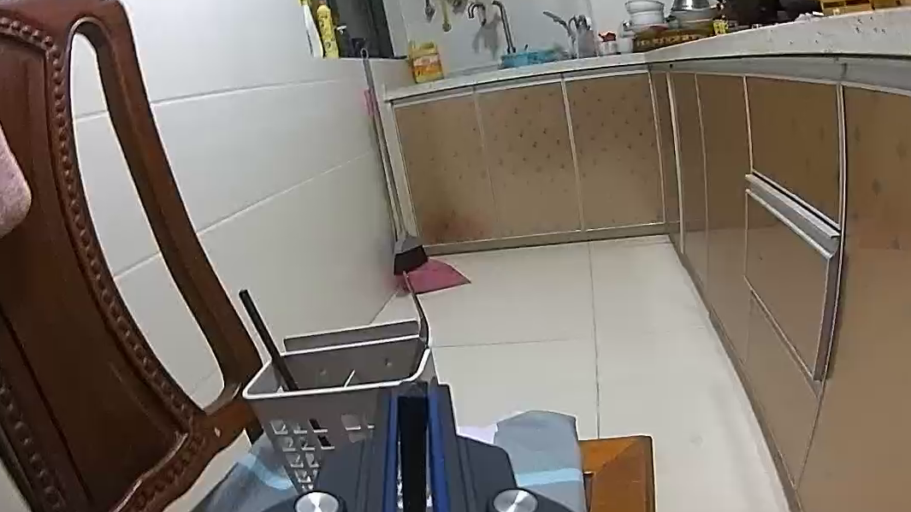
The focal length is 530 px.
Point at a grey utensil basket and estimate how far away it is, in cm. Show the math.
Pixel: (340, 369)
Endpoints: (269, 440), (402, 321)
Size in pixels = √((402 − 269)² + (440 − 321)²) = 178 px
True size ≈ 14.4 cm
Depth = focal length × true size ÷ size in pixels = 530 × 14.4 ÷ 178 = 42.9 cm
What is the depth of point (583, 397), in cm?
122.7
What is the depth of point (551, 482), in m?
0.410
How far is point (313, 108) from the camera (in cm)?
161.7
